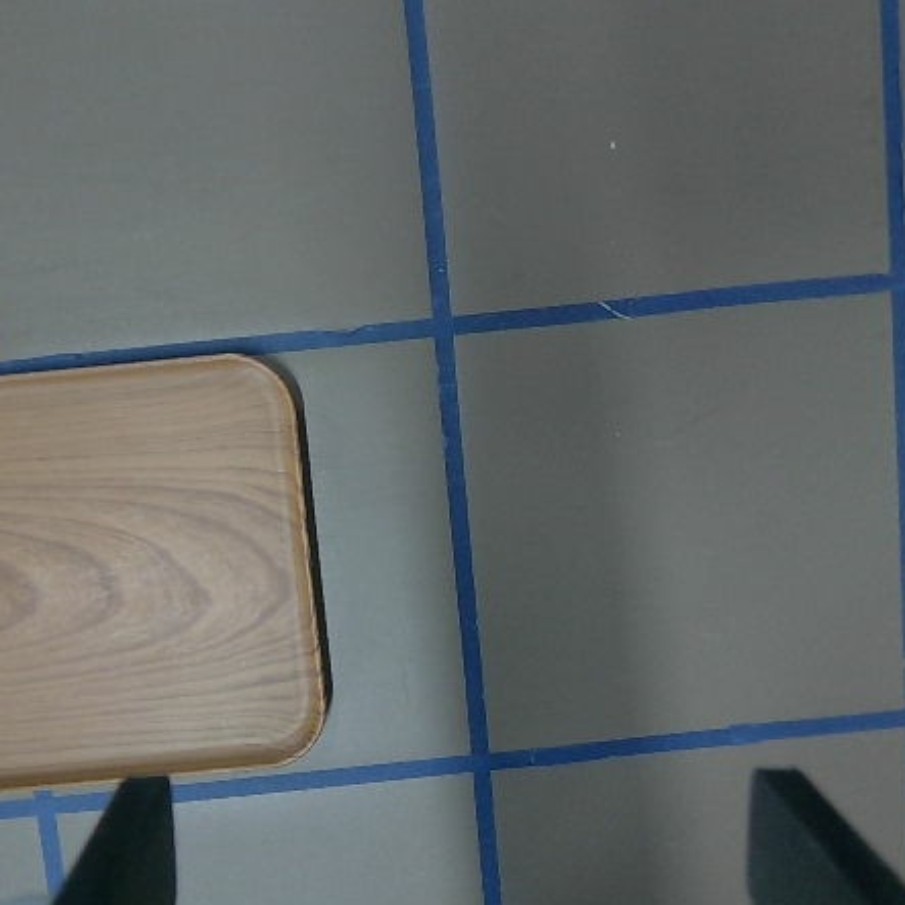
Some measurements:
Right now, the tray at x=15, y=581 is 40.9 cm from the gripper tips.
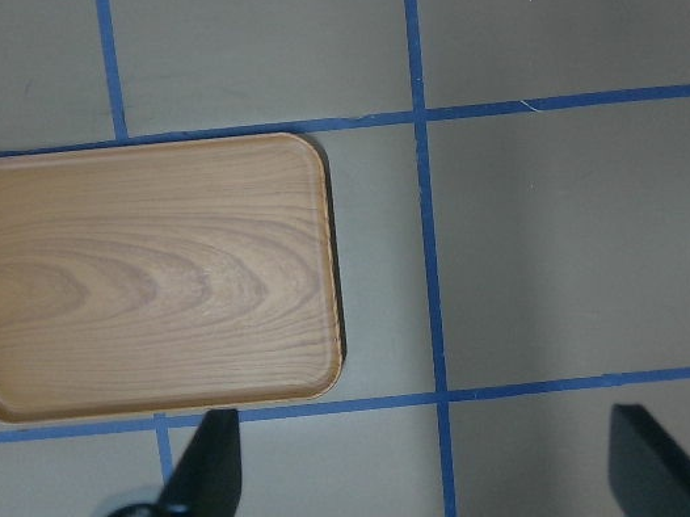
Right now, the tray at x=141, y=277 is 40.6 cm from the gripper tips.
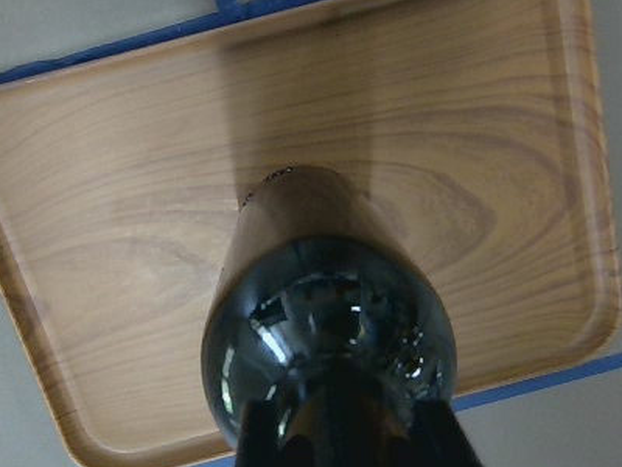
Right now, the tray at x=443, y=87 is 23.0 cm from the gripper tips.
